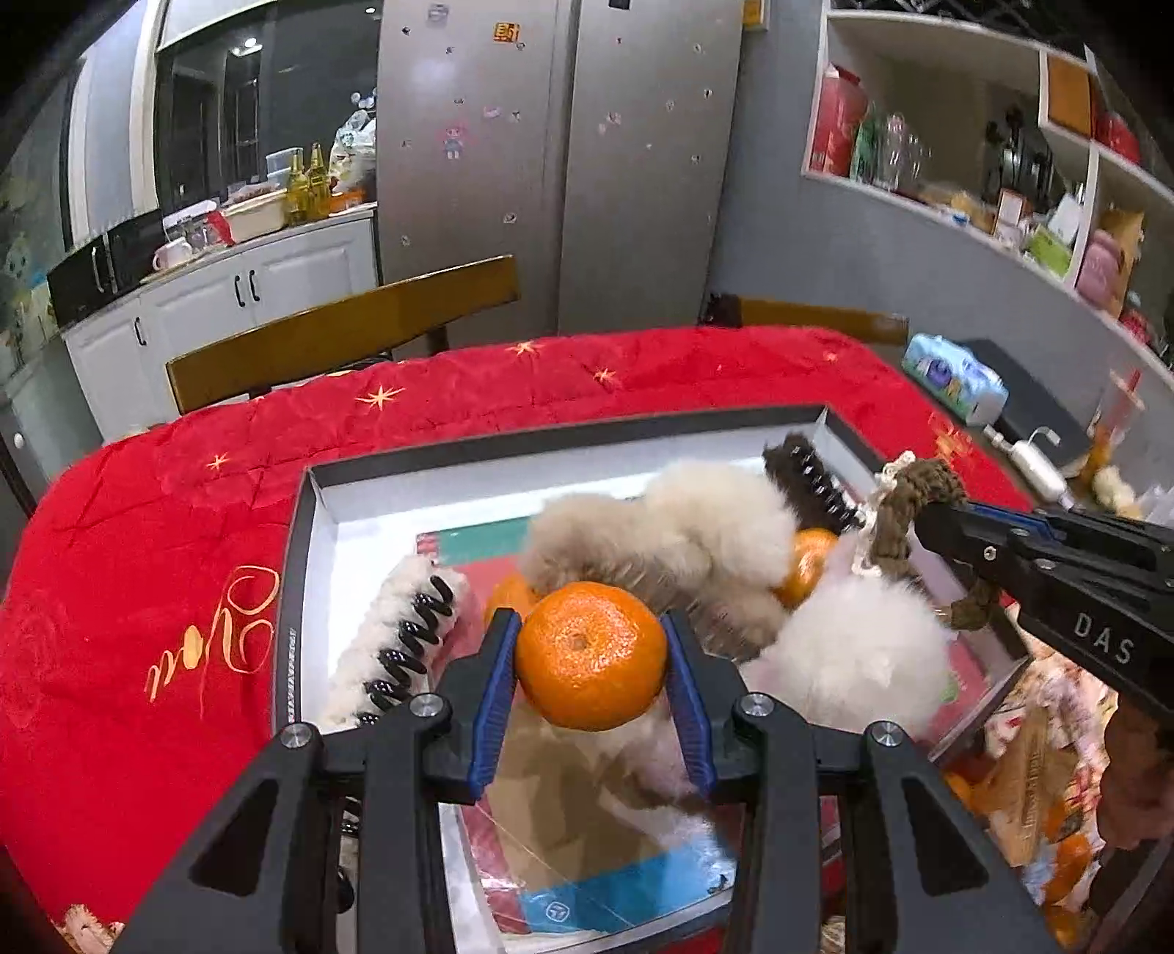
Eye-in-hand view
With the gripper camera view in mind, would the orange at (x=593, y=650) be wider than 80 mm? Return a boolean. False
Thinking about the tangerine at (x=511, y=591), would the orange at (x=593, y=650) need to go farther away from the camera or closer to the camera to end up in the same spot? Farther.
